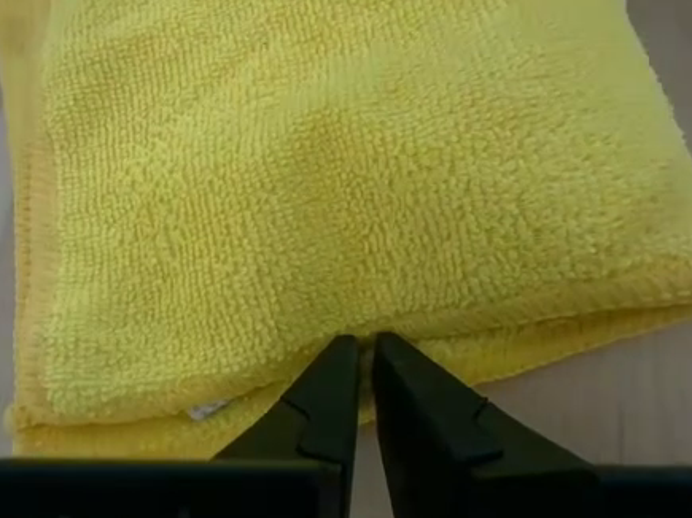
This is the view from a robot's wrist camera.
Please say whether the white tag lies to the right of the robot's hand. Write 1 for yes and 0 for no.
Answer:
0
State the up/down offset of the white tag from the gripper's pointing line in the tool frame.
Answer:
0.4 inches down
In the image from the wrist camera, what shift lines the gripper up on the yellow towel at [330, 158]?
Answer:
0.3 inches left, 1.6 inches up
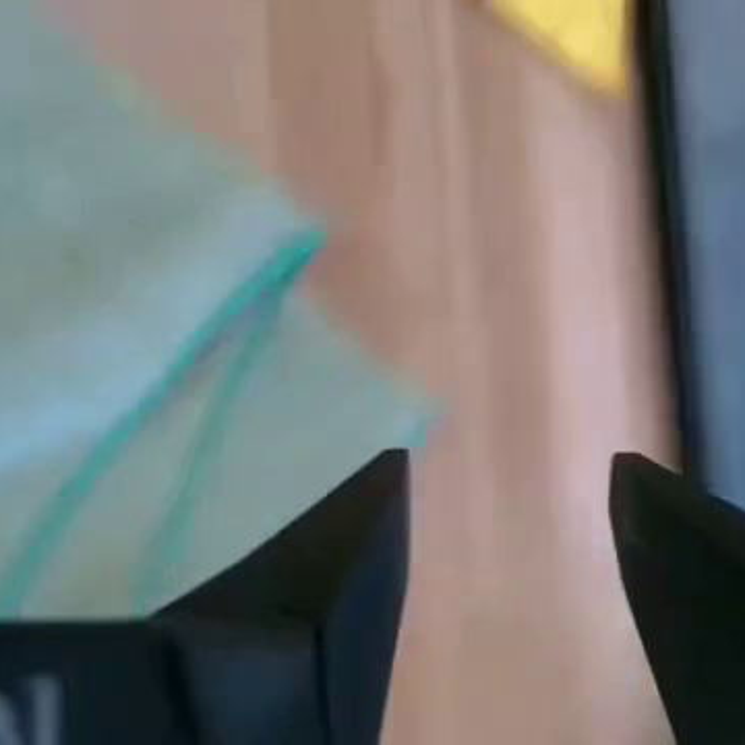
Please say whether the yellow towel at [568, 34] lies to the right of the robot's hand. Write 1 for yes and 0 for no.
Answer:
1
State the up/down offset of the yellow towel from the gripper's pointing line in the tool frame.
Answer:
3.8 inches up
